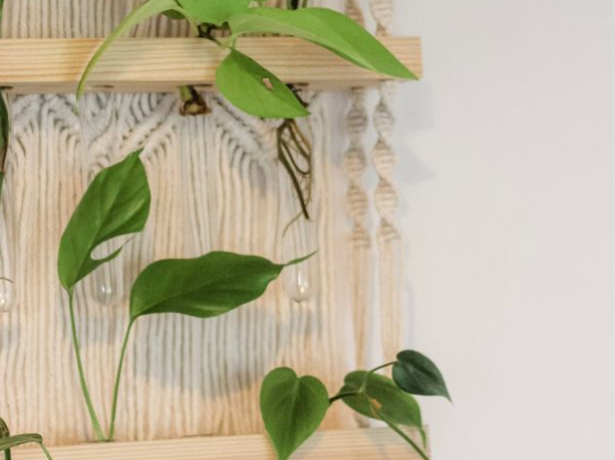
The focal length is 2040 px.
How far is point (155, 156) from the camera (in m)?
1.22
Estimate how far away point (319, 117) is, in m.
1.24
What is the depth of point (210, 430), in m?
1.20
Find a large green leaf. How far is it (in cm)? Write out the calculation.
Pixel: (324, 35)
Opposite edges: (233, 15), (413, 74)
Size in pixels = √((413 − 233)² + (74 − 15)²) = 189 px
True size ≈ 10.4 cm
Distance = focal length × true size ÷ size in pixels = 2040 × 10.4 ÷ 189 = 112.3 cm
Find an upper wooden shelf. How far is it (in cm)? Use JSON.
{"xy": [108, 71], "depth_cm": 114.9}
